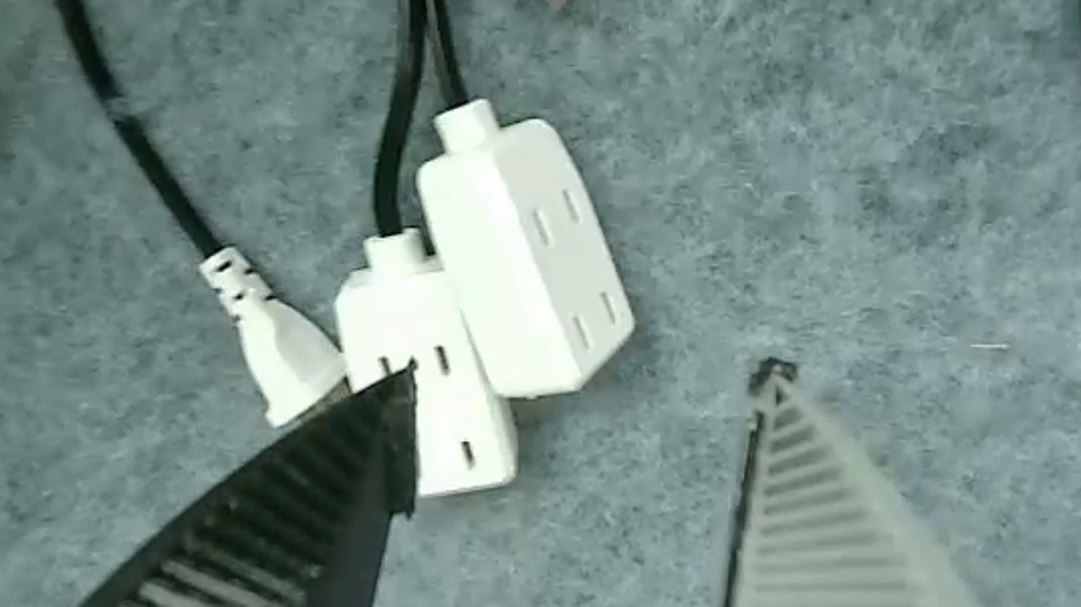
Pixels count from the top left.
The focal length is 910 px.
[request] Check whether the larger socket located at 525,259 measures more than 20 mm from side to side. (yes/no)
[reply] Yes.
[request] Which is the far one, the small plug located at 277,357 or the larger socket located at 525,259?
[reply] small plug
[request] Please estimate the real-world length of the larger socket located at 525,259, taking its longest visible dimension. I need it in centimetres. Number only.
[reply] 5.7
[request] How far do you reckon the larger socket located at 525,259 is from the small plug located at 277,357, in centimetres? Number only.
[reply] 6.1
